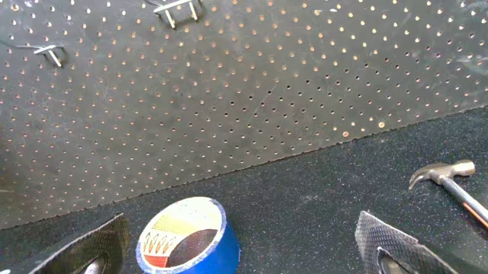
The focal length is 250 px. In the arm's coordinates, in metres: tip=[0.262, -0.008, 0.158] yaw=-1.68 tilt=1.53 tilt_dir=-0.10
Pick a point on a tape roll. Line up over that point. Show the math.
Tape roll: at (187, 243)
Going straight down, the gripper lands: below the picture
Offset right in the picture ≈ -0.113 m
Offset up in the picture ≈ 0.114 m
Picture right, in the arm's axes = (cos(yaw), sin(yaw)) = (cos(-1.68), sin(-1.68)) = (-0.109, -0.994)
Picture up, in the arm's axes = (-sin(yaw), cos(yaw)) = (0.994, -0.109)
Move = offset right · picture right + offset up · picture up = -0.113 · (-0.109, -0.994) + 0.114 · (0.994, -0.109) = (0.126, 0.100) m
Goal = tip + move = (0.262, -0.008) + (0.126, 0.100) = (0.388, 0.092) m
Distance to move = √(0.126² + 0.100²) = 0.161 m
Lined up before the move (within 0.02 m)? 0.161 ≥ 0.02, so no
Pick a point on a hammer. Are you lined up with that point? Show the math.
Hammer: at (439, 172)
Going straight down, the gripper lands: below the picture
Offset right in the picture ≈ 0.167 m
Offset up in the picture ≈ 0.134 m
Picture right, in the arm's axes = (cos(yaw), sin(yaw)) = (cos(-1.68), sin(-1.68)) = (-0.109, -0.994)
Picture up, in the arm's axes = (-sin(yaw), cos(yaw)) = (0.994, -0.109)
Move = offset right · picture right + offset up · picture up = 0.167 · (-0.109, -0.994) + 0.134 · (0.994, -0.109) = (0.115, -0.181) m
Goal = tip + move = (0.262, -0.008) + (0.115, -0.181) = (0.377, -0.189) m
Distance to move = √(0.115² + (-0.181)²) = 0.214 m
Lined up (within 0.02 m)? 0.214 ≥ 0.02, so no
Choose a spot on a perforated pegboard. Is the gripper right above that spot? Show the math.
Perforated pegboard: at (170, 106)
Going straight down, the gripper lands: below the picture
Offset right in the picture ≈ -0.116 m
Offset up in the picture ≈ 0.243 m
Picture right, in the arm's axes = (cos(yaw), sin(yaw)) = (cos(-1.68), sin(-1.68)) = (-0.109, -0.994)
Picture up, in the arm's axes = (-sin(yaw), cos(yaw)) = (0.994, -0.109)
Move = offset right · picture right + offset up · picture up = -0.116 · (-0.109, -0.994) + 0.243 · (0.994, -0.109) = (0.254, 0.089) m
Goal = tip + move = (0.262, -0.008) + (0.254, 0.089) = (0.516, 0.081) m
Distance to move = √(0.254² + 0.089²) = 0.269 m
Lined up (within 0.02 m)? 0.269 ≥ 0.02, so no
